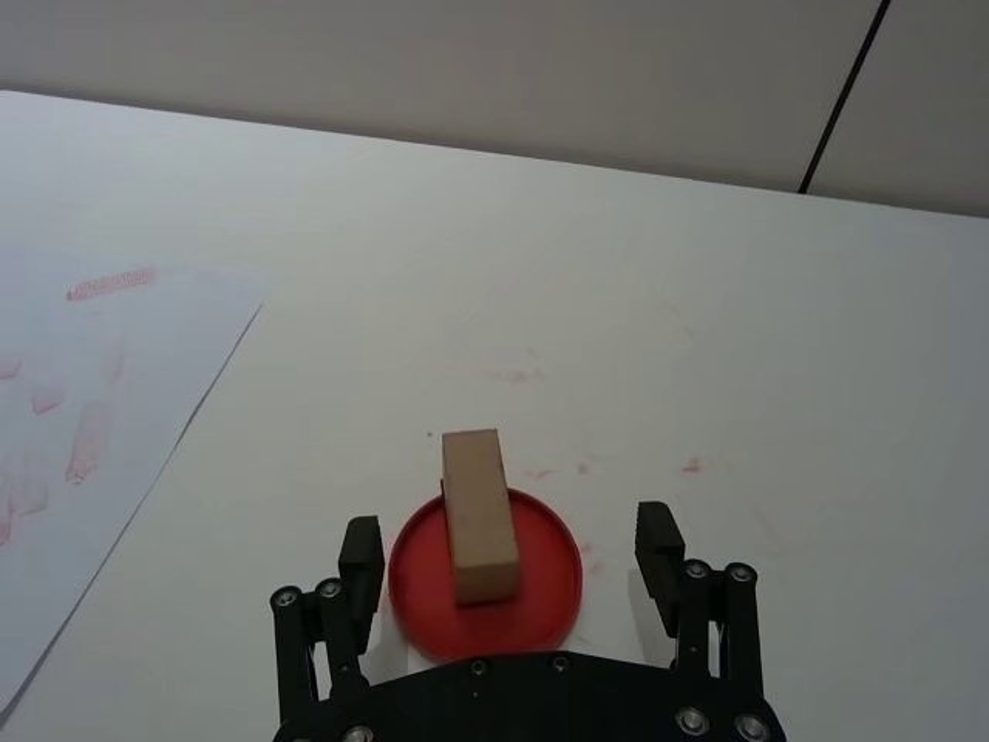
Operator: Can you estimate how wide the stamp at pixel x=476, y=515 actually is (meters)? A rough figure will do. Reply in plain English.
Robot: The estimated width of the stamp at pixel x=476, y=515 is 0.02 meters.
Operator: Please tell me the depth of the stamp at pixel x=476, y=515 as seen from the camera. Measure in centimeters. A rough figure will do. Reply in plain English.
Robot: The distance between the lens and the stamp at pixel x=476, y=515 is 19 centimeters.
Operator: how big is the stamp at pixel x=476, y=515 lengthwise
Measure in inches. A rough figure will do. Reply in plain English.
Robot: Physically, the stamp at pixel x=476, y=515 is about 2 inches in length.
